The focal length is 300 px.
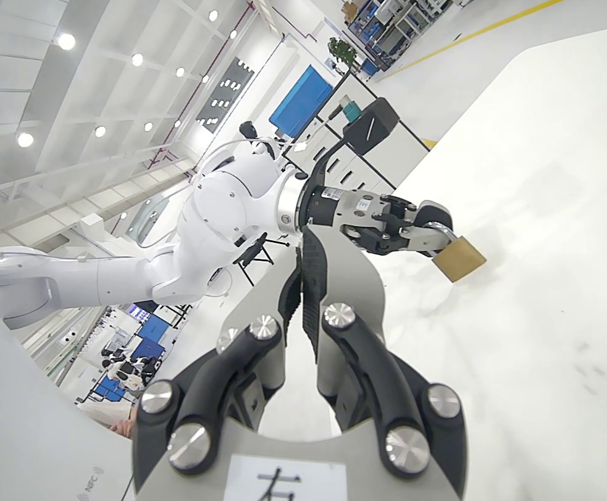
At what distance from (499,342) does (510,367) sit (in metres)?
0.02

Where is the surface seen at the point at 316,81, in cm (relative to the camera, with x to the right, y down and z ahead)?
(8.9, -109.5, 190.1)

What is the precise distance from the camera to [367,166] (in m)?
2.26

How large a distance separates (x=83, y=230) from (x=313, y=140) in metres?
4.36

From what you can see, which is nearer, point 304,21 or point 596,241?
point 596,241

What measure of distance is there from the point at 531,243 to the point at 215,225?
0.33m

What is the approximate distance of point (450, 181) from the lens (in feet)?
1.51

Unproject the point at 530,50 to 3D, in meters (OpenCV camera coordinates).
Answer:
(0.378, -0.331, 0.483)

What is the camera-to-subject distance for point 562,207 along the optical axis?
27.2 cm

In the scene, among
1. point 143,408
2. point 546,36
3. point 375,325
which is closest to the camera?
point 143,408

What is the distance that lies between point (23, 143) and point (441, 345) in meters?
4.83

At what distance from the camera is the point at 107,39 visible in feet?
10.91

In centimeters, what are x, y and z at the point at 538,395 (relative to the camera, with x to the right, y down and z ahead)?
(15.8, 9.7, 20.0)

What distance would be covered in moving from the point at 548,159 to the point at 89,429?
0.64 meters

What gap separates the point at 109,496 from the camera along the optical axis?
12.21 inches

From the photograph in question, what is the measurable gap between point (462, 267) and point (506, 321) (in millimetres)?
75

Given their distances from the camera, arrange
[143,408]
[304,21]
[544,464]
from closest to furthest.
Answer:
[143,408]
[544,464]
[304,21]

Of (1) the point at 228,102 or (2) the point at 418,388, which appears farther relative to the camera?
(1) the point at 228,102

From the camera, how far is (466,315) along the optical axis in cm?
29.2

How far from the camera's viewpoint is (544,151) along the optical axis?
0.33 m

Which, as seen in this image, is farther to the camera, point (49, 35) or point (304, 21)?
point (304, 21)

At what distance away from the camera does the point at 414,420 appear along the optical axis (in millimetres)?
64

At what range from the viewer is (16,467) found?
271 mm
